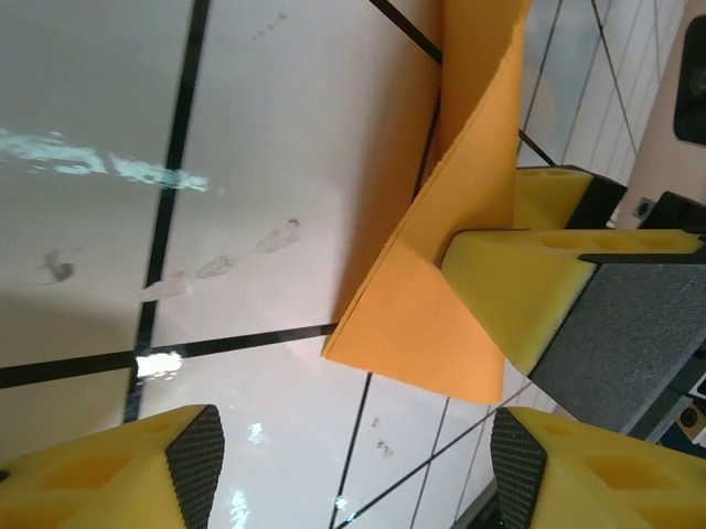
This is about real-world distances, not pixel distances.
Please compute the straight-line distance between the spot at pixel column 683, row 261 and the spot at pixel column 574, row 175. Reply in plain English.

My estimate is 8.8 centimetres.

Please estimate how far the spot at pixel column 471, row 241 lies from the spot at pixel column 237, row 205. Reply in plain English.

Close to 6.6 centimetres.

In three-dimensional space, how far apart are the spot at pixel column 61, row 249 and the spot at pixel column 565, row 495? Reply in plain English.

It's about 9.2 centimetres.

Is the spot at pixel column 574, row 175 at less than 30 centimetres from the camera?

Yes

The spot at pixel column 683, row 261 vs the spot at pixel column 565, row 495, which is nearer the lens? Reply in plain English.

The spot at pixel column 565, row 495 is closer.

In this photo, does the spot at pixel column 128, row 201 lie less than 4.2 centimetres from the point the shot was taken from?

No

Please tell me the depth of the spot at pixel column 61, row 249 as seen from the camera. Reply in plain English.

7.7 centimetres, roughly.

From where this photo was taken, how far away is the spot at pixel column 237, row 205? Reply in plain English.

That's 10.4 centimetres.

